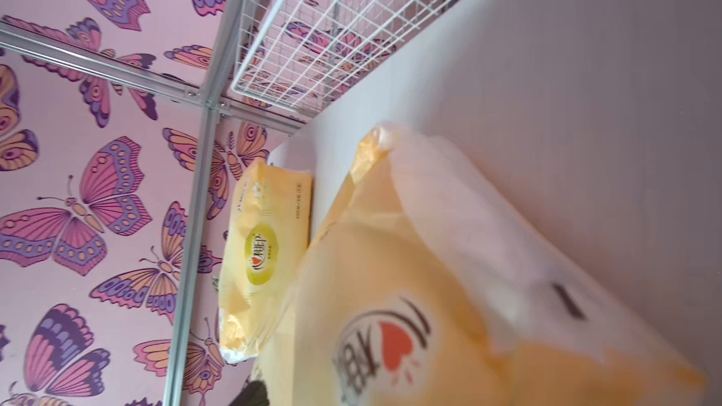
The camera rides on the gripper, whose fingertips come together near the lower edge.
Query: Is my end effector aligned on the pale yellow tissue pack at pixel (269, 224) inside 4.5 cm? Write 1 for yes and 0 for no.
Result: 0
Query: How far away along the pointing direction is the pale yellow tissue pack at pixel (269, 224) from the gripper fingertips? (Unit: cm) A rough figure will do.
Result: 13
